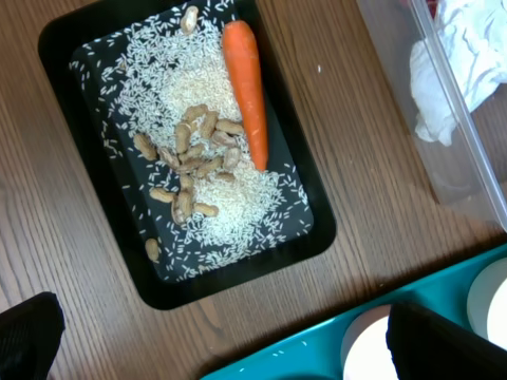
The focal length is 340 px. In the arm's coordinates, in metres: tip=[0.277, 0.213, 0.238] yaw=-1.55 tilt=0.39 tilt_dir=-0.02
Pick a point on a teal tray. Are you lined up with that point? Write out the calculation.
Teal tray: at (301, 358)
Where the gripper would land: (220, 209)
Error right in the picture ≈ 0.085 m
Error up in the picture ≈ -0.152 m
Picture right, in the arm's axes = (cos(yaw), sin(yaw)) = (cos(-1.55), sin(-1.55)) = (0.021, -1.000)
Picture up, in the arm's axes = (-sin(yaw), cos(yaw)) = (1.000, 0.021)
Move = error right · picture right + error up · picture up = 0.085 · (0.021, -1.000) + (-0.152) · (1.000, 0.021) = (-0.150, -0.088) m
Goal = tip + move = (0.277, 0.213) + (-0.150, -0.088) = (0.127, 0.125) m
Length of the move = √((-0.150)² + (-0.088)²) = 0.174 m
Lined up (within 0.02 m)? 0.174 ≥ 0.02, so no
